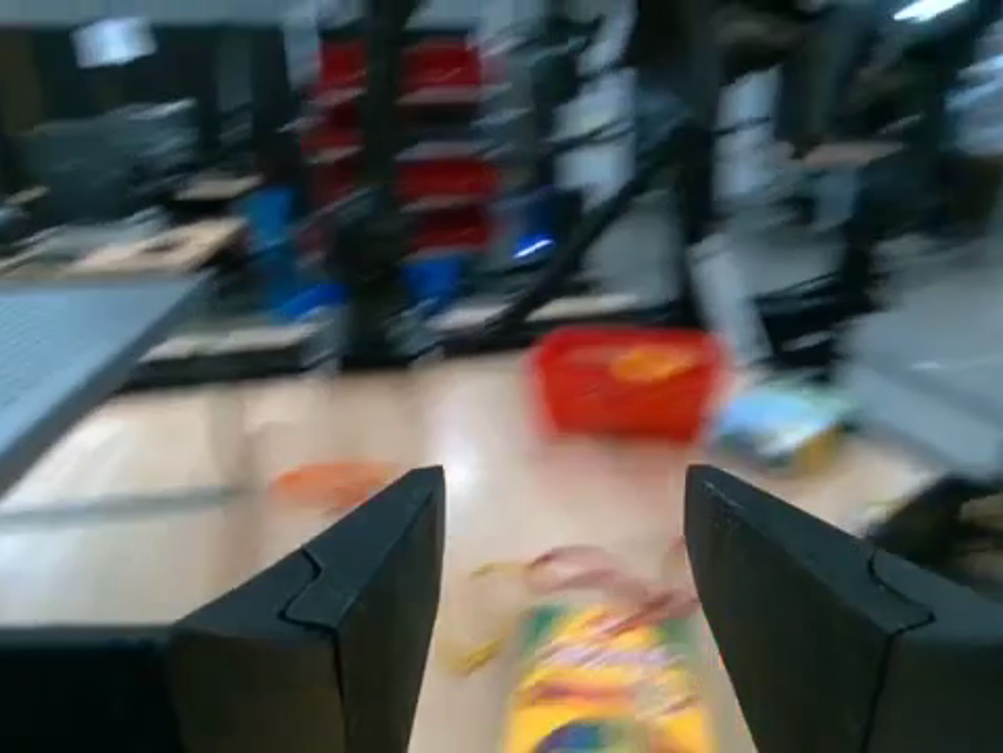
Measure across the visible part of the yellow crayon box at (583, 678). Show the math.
Actual size ≈ 7.0 cm
Opposite edges: (521, 678), (694, 678)
Size in pixels = 694 − 521 = 173 px
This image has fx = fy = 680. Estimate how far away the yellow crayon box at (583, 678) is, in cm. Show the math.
Depth = focal length × actual size ÷ size in pixels = 680 × 7.0 ÷ 173 = 27.5 cm
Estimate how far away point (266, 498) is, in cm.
47.5
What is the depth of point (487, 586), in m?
0.377
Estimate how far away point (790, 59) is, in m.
0.296
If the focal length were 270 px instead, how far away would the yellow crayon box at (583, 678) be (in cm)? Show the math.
Depth = focal length × actual size ÷ size in pixels = 270 × 7.0 ÷ 173 = 10.9 cm
